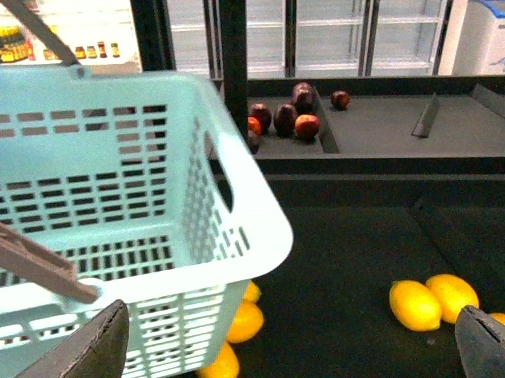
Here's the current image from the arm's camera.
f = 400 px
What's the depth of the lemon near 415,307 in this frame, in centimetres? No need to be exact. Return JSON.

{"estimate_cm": 58}

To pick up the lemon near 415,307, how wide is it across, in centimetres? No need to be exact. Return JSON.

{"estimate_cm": 7}

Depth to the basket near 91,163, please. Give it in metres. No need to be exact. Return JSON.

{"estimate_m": 0.43}

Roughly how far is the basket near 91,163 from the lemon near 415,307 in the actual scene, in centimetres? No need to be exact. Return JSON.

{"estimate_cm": 48}

